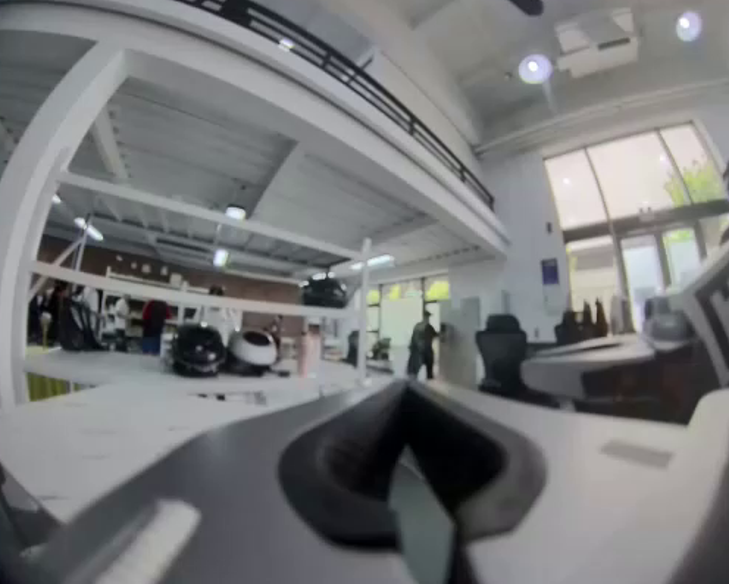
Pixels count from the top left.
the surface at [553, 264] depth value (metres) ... 2.863
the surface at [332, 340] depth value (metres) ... 6.898
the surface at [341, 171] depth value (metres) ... 2.096
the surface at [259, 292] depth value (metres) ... 5.796
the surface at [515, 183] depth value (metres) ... 3.399
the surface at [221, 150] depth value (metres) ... 1.721
